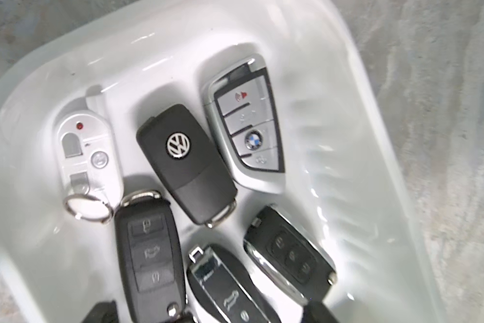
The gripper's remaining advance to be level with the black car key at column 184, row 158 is 8.6 centimeters.
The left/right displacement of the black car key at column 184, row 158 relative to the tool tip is 1.2 centimeters left.
